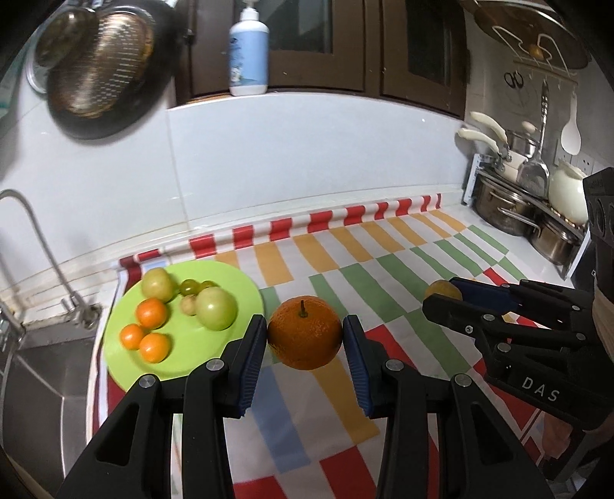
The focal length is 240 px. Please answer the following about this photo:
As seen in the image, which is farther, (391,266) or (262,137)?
(391,266)

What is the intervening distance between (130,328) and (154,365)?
0.05m

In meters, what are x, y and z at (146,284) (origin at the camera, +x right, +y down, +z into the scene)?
(-0.204, 0.030, 0.255)

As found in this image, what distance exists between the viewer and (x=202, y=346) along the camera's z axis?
234mm

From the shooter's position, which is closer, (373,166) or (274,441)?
(274,441)

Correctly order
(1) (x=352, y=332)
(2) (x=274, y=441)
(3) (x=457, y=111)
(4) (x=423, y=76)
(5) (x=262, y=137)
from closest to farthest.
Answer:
(1) (x=352, y=332) → (2) (x=274, y=441) → (5) (x=262, y=137) → (4) (x=423, y=76) → (3) (x=457, y=111)

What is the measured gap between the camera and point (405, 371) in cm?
7.2

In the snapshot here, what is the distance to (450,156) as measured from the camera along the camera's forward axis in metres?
0.48

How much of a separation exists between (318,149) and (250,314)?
0.28m

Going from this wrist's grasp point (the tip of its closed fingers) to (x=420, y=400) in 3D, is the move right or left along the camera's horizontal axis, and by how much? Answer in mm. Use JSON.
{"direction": "right", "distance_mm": 36}

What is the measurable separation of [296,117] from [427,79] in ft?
1.32

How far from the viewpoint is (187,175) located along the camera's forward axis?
0.31 meters

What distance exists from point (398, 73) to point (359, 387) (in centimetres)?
58.4

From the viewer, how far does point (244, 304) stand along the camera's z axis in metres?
0.27

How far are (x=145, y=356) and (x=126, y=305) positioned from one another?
0.11 m

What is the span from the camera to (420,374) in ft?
0.23

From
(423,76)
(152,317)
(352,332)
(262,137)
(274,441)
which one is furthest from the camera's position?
(423,76)

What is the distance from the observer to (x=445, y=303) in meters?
0.12

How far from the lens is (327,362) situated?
0.12 meters

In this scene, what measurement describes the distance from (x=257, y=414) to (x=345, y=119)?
1.419 ft

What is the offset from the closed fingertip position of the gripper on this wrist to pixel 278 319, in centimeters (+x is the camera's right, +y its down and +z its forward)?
(-1.3, -0.5, -1.5)

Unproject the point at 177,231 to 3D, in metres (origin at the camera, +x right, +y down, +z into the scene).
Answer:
(-0.211, -0.049, 0.350)

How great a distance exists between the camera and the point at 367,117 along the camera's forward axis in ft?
1.17

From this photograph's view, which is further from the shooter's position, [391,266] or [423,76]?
[423,76]

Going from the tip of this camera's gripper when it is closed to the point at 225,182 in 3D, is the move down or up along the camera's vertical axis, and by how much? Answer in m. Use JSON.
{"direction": "up", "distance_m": 0.157}

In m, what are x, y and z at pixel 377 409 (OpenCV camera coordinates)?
(0.024, 0.049, 0.064)

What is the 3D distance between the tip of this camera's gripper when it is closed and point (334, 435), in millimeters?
125
